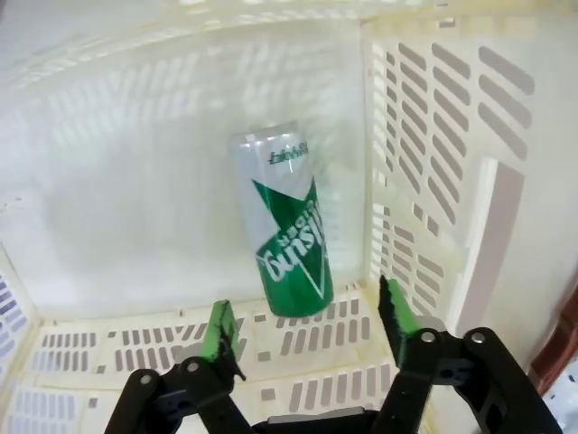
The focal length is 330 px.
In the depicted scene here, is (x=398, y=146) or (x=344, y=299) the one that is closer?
(x=398, y=146)

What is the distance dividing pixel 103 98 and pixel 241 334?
0.222m

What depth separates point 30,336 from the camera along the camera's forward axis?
0.842ft

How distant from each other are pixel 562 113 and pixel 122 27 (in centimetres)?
24.5

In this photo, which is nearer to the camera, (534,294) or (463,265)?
(534,294)

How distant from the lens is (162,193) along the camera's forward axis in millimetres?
243

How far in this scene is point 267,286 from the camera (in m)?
0.249

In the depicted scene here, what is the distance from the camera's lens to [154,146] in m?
0.225

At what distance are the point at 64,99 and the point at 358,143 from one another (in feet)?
0.759

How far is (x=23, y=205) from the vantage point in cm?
22.5

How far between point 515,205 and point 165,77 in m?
0.220

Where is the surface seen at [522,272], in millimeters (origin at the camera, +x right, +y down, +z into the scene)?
(85, 18, 97)

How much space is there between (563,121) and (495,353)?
0.242 ft

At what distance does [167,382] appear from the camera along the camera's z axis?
0.095 metres

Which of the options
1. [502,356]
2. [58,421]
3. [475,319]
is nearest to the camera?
[502,356]

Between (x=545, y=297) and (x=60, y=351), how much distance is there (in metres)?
0.370

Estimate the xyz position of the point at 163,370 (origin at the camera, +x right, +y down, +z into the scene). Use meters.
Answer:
(-0.104, 0.122, 0.237)

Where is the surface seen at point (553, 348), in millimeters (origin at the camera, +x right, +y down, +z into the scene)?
(90, 43, 79)

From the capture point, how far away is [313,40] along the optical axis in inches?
7.99

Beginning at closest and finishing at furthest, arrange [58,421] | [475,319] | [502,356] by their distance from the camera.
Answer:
[502,356], [475,319], [58,421]

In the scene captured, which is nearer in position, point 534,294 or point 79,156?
point 534,294

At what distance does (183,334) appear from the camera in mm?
273

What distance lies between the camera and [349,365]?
230mm
